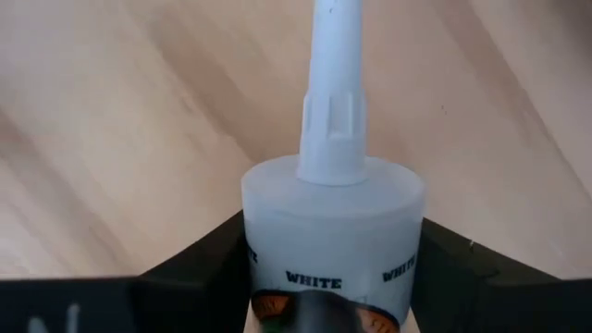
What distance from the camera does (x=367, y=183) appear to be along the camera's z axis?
7.7 centimetres

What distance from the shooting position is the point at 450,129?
0.509ft

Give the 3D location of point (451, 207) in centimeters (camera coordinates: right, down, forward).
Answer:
(8.5, 2.1, 16.6)

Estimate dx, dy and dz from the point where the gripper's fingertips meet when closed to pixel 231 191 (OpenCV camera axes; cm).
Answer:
(-5.0, -0.6, 7.1)

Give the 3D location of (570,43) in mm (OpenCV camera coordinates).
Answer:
(127, -59, 139)

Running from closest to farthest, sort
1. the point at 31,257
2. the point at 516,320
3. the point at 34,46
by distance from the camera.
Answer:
the point at 516,320 < the point at 34,46 < the point at 31,257

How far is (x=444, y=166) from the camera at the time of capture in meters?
0.161

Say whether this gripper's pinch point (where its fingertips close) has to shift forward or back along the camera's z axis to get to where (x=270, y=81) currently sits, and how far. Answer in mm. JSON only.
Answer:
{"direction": "forward", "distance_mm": 52}

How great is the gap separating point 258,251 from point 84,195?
17.8cm

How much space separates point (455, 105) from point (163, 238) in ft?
0.627

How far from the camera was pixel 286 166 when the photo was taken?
0.088 meters

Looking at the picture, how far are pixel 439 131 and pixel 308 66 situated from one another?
0.252 ft

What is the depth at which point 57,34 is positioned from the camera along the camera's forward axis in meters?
0.171

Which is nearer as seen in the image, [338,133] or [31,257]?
[338,133]

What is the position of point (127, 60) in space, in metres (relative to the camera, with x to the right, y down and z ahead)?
(-0.097, -0.062, 0.169)

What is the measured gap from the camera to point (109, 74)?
0.173 metres

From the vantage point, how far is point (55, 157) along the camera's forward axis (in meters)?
0.192

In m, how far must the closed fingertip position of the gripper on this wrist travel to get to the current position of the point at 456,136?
0.093

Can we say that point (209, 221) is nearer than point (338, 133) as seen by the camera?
No

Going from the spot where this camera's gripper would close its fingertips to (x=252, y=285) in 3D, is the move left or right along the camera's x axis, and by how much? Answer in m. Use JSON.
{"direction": "left", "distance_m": 0.023}

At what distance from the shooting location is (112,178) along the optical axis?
190 millimetres

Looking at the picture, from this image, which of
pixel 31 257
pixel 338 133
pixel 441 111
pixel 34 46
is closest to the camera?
pixel 338 133

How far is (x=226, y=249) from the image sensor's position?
0.072 meters

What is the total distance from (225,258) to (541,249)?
0.182 m

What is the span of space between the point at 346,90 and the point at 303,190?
0.088 feet

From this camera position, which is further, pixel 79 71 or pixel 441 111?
pixel 79 71

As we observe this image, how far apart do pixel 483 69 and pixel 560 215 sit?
0.293 ft
